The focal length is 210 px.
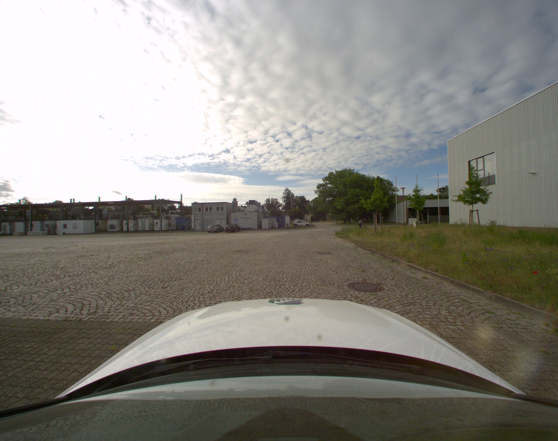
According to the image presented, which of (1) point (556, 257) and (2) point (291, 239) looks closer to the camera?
(1) point (556, 257)

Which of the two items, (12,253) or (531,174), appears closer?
(12,253)

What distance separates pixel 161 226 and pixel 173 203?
708 centimetres

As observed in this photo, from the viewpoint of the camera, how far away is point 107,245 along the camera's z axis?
641 inches

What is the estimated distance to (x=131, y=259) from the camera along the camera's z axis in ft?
28.9

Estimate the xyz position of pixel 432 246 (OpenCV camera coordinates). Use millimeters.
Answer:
(5996, 1068, 8352)

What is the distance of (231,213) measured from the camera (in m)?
43.3

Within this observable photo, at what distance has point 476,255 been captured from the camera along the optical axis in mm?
5889

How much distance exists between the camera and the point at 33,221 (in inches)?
1977

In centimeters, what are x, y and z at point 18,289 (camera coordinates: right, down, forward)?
(-618, 162, 488)

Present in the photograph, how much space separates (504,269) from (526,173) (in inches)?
1201

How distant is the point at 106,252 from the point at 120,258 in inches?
175

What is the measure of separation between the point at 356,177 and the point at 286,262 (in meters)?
50.8

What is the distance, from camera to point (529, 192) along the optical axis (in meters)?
23.2

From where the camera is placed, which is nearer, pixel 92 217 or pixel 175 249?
pixel 175 249

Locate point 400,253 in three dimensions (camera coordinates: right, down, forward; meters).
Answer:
(4.62, 1.35, 8.24)

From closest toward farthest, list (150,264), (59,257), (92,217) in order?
(150,264)
(59,257)
(92,217)

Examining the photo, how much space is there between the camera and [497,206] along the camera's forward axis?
2709 centimetres

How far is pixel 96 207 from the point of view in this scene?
51009 millimetres

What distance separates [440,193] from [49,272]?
41793 millimetres

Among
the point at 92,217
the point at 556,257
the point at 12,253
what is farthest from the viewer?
the point at 92,217

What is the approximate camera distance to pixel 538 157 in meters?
22.3

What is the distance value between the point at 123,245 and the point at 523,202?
133 feet
